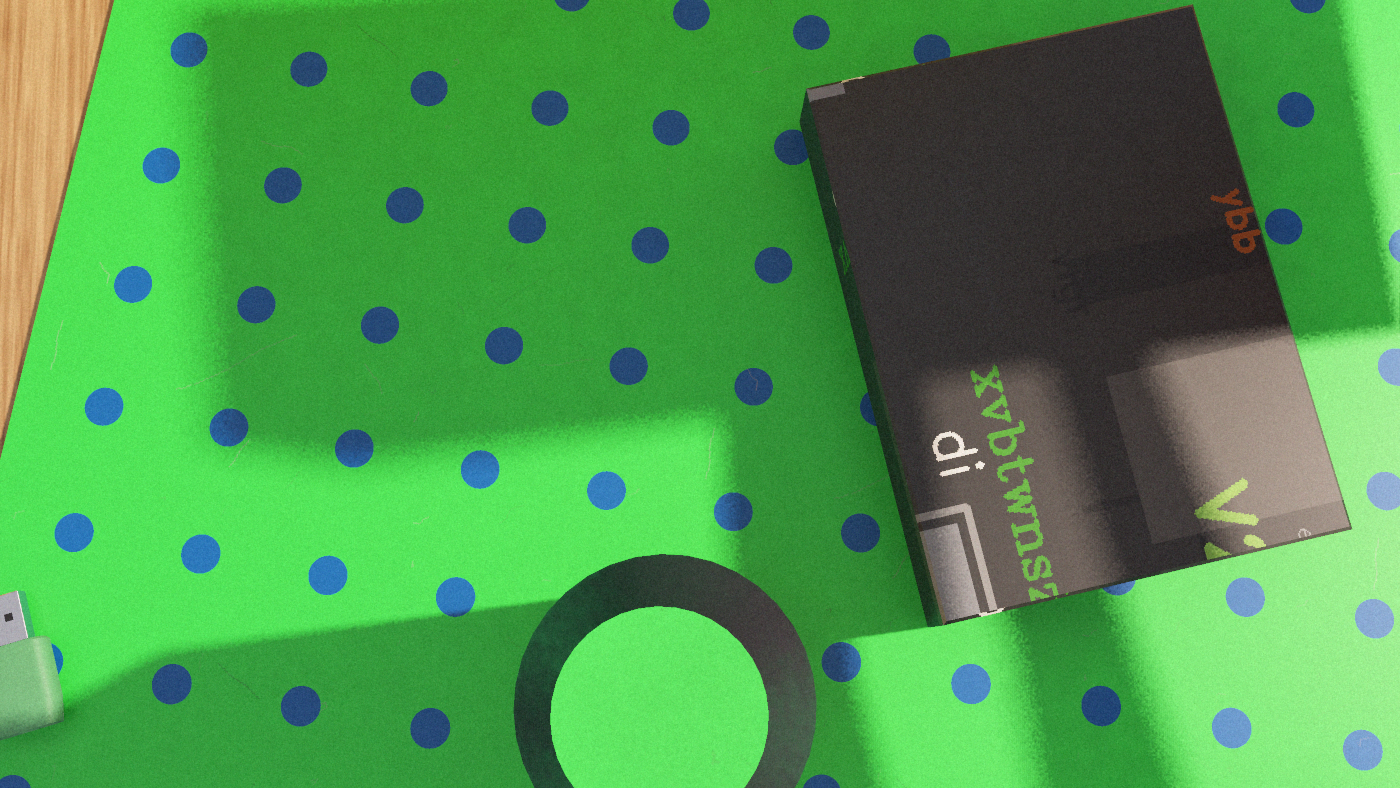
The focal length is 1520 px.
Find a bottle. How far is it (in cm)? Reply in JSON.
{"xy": [665, 683], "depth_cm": 20.9}
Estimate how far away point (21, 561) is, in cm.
36.9
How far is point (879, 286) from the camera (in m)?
0.357
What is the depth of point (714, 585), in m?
0.249
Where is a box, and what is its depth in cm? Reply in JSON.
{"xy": [1066, 316], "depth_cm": 35.6}
